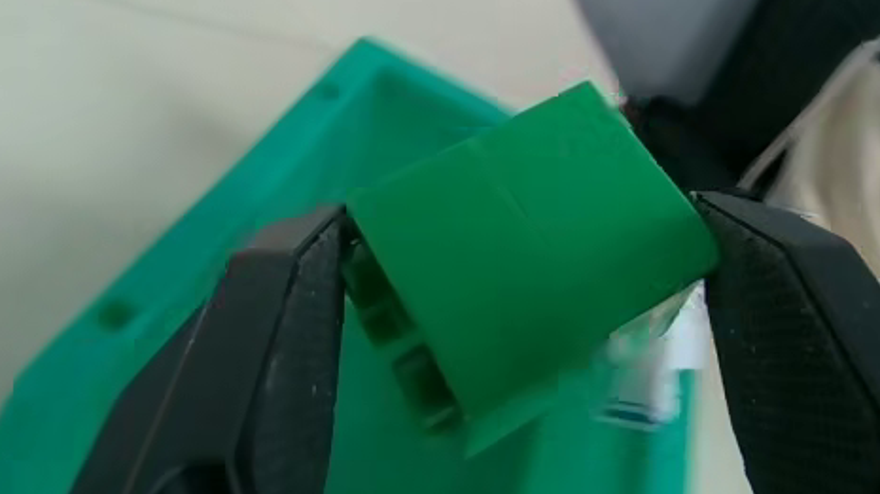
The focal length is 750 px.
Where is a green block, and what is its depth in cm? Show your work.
Position in the image: (517, 241)
Edge pixels: (419, 321), (678, 191)
Apparent size = sqrt((678 - 419)^2 + (321 - 191)^2) = 290 px
Real size: about 4.0 cm
Distance from the camera = focal length * real size / apparent size = 750 * 4.0 / 290 = 10.3 cm
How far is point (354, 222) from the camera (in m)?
0.101
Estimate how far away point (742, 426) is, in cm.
8.6
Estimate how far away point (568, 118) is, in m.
0.110
